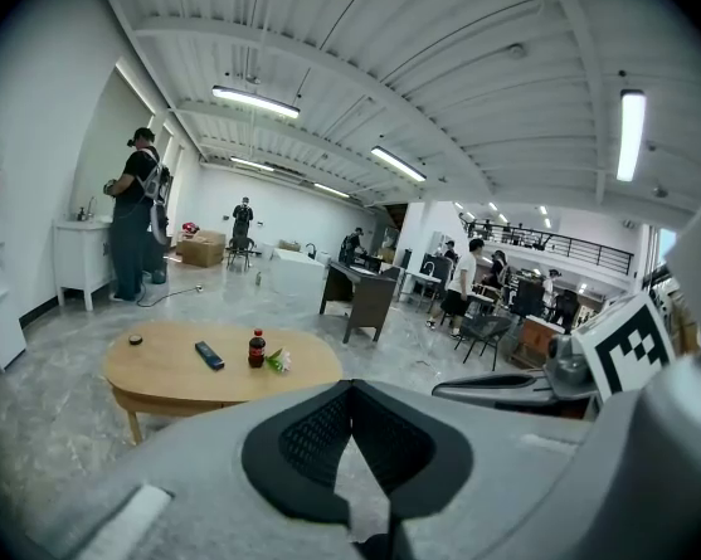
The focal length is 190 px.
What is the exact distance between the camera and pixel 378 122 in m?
2.430

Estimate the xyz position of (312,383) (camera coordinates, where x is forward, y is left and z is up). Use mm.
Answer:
(690, 152, -411)

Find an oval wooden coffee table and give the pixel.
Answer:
(169,374)

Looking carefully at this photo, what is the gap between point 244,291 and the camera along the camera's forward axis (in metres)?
2.698

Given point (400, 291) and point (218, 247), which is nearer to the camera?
point (218, 247)

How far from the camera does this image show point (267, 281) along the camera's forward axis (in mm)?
3501

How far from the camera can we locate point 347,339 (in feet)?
6.514

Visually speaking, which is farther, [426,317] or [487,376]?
[426,317]

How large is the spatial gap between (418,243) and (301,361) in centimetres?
450.0

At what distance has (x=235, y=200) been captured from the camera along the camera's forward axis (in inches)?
194.41

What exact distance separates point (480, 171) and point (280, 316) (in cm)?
390.7

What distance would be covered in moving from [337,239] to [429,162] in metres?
3.786

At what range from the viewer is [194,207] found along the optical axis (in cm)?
448.6

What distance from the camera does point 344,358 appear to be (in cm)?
171.1

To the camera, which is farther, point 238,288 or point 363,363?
point 238,288

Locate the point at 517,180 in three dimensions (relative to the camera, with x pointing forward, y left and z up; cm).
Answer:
(245.0, -286.7, 175.7)

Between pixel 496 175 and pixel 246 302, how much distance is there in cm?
451.2

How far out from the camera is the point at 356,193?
594.5cm
